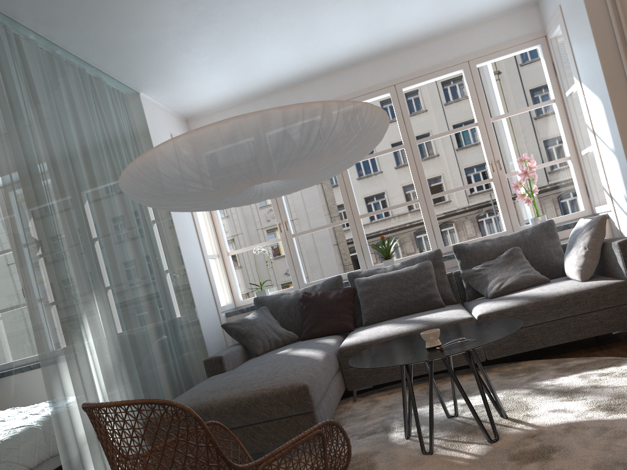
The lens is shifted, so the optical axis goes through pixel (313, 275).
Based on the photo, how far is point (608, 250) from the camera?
11.8 feet

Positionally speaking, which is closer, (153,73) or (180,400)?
(180,400)

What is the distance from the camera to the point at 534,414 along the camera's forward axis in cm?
260

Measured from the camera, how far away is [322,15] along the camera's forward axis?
13.2 feet

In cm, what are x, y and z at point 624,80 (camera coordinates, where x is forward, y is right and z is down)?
(387, 222, -140)

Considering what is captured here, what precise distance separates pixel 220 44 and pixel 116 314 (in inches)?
85.1

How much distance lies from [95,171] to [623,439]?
3269 mm

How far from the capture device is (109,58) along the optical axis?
12.6ft

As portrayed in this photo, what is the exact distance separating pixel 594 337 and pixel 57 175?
3.68 meters

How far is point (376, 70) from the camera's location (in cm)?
511

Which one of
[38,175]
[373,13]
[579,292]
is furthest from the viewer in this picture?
[373,13]

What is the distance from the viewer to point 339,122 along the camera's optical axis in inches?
95.0

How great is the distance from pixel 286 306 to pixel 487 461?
8.73ft

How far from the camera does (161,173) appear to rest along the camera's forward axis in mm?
2425

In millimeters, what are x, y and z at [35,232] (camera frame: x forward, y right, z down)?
(2807, -1443, -225)

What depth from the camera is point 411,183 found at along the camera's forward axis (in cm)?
5856

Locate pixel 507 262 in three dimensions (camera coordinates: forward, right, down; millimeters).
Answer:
(4170, 1492, -99)

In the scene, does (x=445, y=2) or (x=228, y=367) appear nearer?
(x=228, y=367)

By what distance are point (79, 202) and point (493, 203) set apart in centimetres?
5580

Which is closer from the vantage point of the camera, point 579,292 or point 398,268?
point 579,292

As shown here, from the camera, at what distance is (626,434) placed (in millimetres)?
2130

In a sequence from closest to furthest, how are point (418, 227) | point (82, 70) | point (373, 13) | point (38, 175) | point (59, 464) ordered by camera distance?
point (59, 464)
point (38, 175)
point (82, 70)
point (373, 13)
point (418, 227)

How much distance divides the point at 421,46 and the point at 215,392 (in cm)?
375
